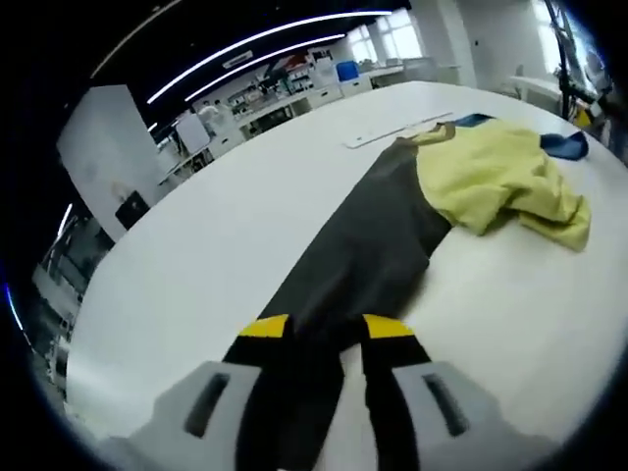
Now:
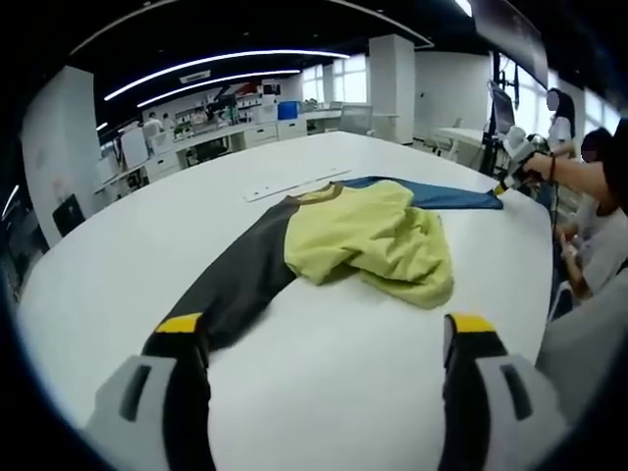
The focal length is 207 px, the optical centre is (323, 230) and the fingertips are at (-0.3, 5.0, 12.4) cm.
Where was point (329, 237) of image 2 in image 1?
[477, 176]
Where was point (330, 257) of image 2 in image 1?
[492, 197]
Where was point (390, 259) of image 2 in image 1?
[555, 194]
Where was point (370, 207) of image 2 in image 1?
[504, 142]
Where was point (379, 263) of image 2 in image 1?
[547, 200]
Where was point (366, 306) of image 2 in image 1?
[539, 254]
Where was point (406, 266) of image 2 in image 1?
[563, 203]
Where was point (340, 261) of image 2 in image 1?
[503, 201]
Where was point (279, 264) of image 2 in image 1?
[427, 211]
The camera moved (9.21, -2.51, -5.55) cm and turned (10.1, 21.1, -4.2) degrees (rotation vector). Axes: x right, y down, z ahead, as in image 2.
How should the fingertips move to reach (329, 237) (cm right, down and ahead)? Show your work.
In image 1: (477, 176)
Lens distortion: too large to triangulate
Estimated depth ≈ 29.5 cm
Right of the camera = (x − centre x) × depth / focal length = (329 − 323) × 29.5 / 207 = 0.9 cm
Down from the camera = (y − centre y) × depth / focal length = (237 − 230) × 29.5 / 207 = 1.0 cm
From the fingertips = (right, down, depth) − fingertips = (0.9, 1.0, 29.5) − (-0.3, 5.0, 12.4) = (1.2, -4.0, 17.1) cm
Between the fingers? no
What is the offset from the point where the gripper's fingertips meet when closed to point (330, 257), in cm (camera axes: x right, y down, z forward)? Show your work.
In image 1: (492, 197)
Lens distortion: too large to triangulate
Estimated depth ≈ 25.8 cm
Right of the camera = (x − centre x) × depth / focal length = (330 − 323) × 25.8 / 207 = 0.9 cm
Down from the camera = (y − centre y) × depth / focal length = (257 − 230) × 25.8 / 207 = 3.4 cm
From the fingertips = (right, down, depth) − fingertips = (0.9, 3.4, 25.8) − (-0.3, 5.0, 12.4) = (1.2, -1.6, 13.4) cm
Between the fingers? no
